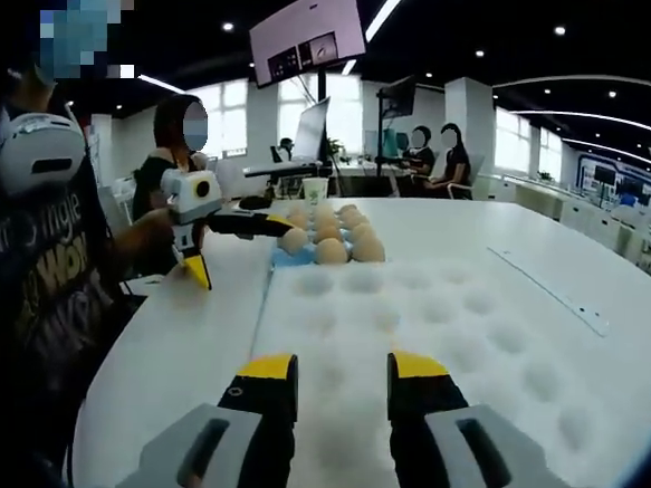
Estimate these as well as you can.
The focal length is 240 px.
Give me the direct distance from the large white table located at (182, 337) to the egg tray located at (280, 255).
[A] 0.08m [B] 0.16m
B
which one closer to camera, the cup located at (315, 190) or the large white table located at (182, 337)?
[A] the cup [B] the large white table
B
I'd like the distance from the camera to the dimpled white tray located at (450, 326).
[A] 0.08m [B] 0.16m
B
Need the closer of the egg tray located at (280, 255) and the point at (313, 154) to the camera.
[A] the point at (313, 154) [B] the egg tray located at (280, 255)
B
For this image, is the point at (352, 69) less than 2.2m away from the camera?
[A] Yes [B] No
B
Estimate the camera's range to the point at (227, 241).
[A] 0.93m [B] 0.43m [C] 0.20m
B
